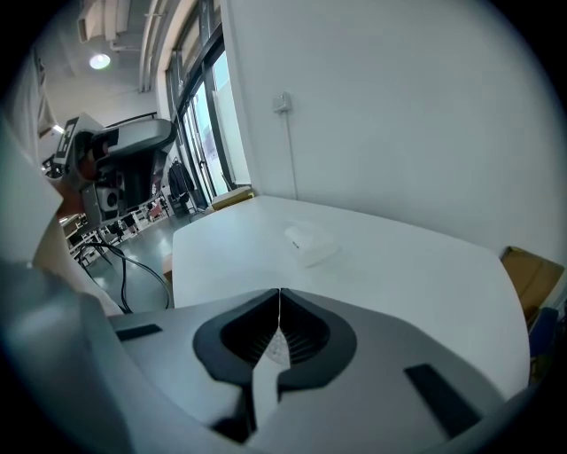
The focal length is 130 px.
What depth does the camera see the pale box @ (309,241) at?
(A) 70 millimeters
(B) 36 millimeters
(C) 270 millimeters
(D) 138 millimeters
C
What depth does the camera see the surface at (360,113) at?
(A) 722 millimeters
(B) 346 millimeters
B
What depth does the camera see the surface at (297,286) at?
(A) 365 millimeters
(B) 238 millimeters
B
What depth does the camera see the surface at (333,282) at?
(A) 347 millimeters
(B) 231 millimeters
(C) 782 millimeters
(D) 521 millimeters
B
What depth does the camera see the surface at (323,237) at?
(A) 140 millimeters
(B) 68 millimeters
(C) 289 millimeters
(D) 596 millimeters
C
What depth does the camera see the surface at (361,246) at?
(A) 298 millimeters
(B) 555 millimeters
A
